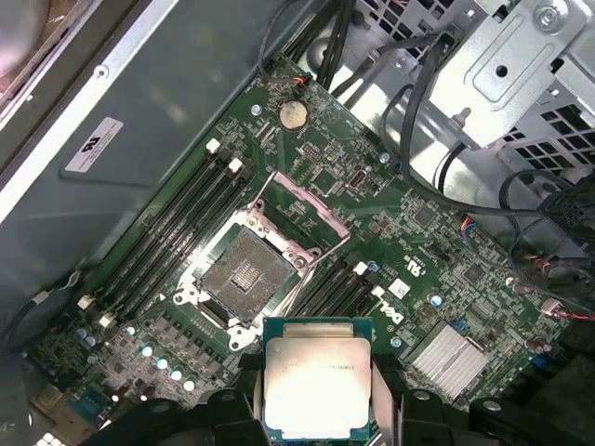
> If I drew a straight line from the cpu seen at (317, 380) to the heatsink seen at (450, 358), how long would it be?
Somewhere around 176 mm.
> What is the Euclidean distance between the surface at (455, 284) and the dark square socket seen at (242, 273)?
They're about 164 mm apart.
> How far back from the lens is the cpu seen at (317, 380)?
The cpu seen at (317, 380) sits about 144 mm away.
